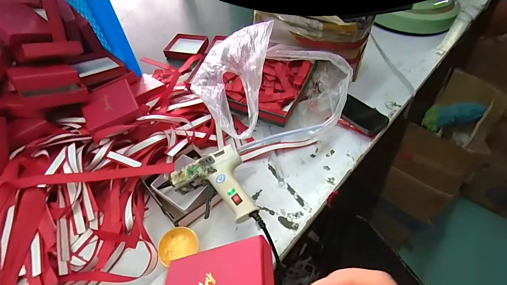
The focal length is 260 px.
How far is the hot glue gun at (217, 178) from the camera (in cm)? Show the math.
Opposite edges: (206, 155), (240, 223)
True size ≈ 10.7 cm
Size in the image = sqrt((240 - 206)^2 + (223 - 155)^2) = 76 px
Distance = focal length * true size / size in the image = 260 * 10.7 / 76 = 36.6 cm
